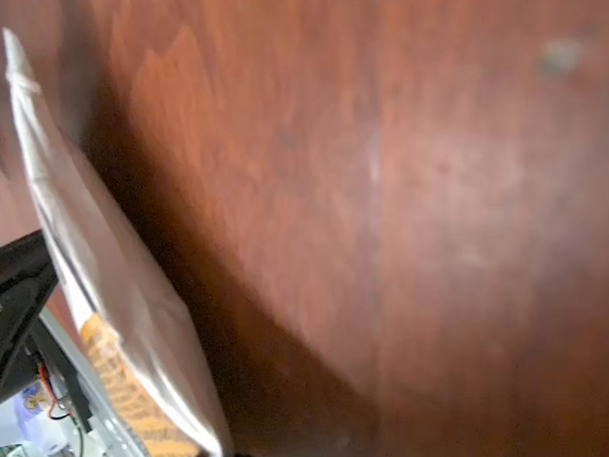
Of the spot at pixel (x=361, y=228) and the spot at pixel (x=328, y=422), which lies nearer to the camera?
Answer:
spot at pixel (x=361, y=228)
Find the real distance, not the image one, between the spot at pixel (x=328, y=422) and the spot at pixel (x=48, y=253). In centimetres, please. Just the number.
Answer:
10.3
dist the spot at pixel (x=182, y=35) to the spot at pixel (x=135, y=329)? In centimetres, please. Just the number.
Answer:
4.6
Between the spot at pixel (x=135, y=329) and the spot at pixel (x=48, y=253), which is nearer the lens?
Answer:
spot at pixel (x=135, y=329)
